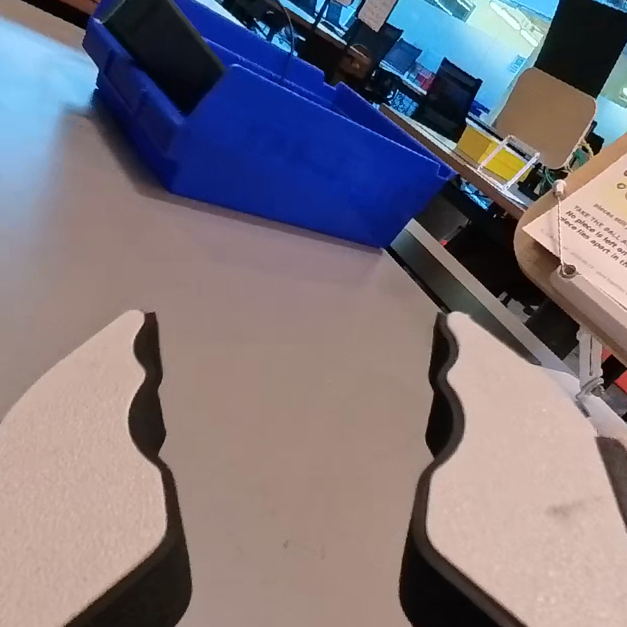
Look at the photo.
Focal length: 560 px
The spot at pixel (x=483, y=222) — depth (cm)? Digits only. 213.2
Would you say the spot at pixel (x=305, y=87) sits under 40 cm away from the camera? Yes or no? No
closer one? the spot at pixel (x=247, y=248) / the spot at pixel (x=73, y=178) spot at pixel (x=73, y=178)
